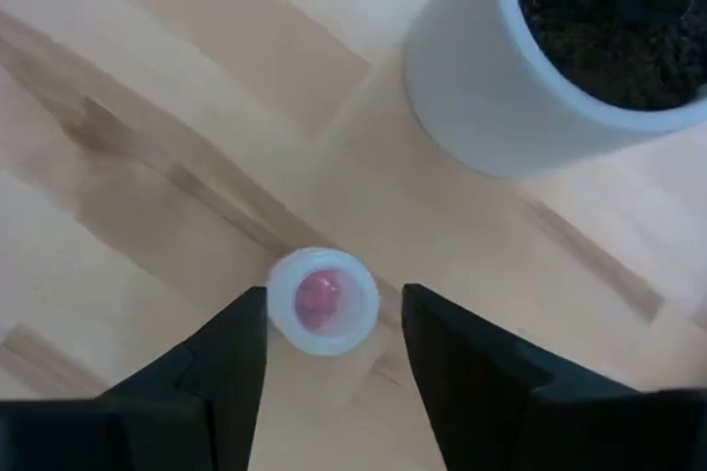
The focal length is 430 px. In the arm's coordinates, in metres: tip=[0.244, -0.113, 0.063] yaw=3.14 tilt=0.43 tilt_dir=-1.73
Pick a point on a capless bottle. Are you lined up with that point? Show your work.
Capless bottle: at (322, 301)
Spot straight below the gripper: (331, 298)
Error right in the picture ≈ -0.002 m
Error up in the picture ≈ -0.001 m
Picture right, in the arm's axes = (cos(yaw), sin(yaw)) = (cos(3.14), sin(3.14)) = (-1.000, 0.002)
Picture up, in the arm's axes = (-sin(yaw), cos(yaw)) = (-0.002, -1.000)
Move = error right × picture right + error up × picture up = -0.002 × (-1.000, 0.002) + (-0.001) × (-0.002, -1.000) = (0.002, 0.001) m
Target = tip + move = (0.244, -0.113) + (0.002, 0.001) = (0.246, -0.112) m
Length of the move = √(0.002² + 0.001²) = 0.002 m
Lined up (within 0.02 m)? 0.002 < 0.02, so yes
